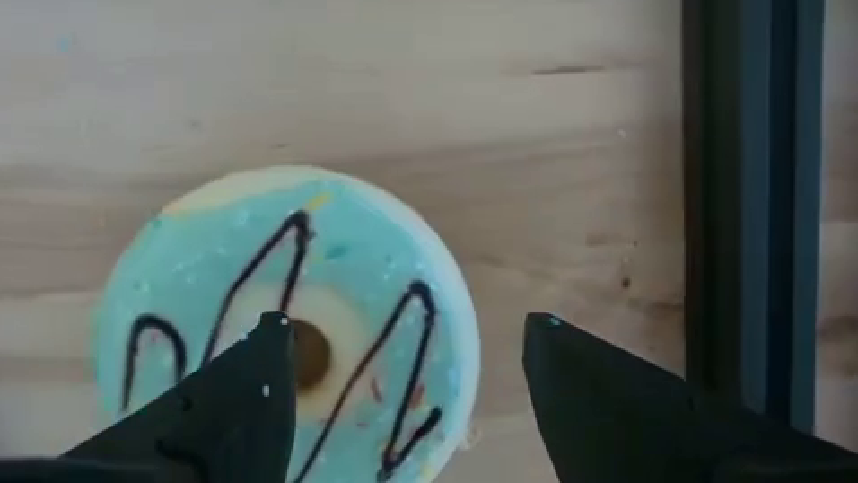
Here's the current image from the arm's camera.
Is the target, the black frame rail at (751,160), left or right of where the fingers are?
right
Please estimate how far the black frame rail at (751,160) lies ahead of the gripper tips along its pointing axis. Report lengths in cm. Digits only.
3.9
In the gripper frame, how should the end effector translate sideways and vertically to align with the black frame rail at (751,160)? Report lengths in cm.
right by 8.3, up by 2.5
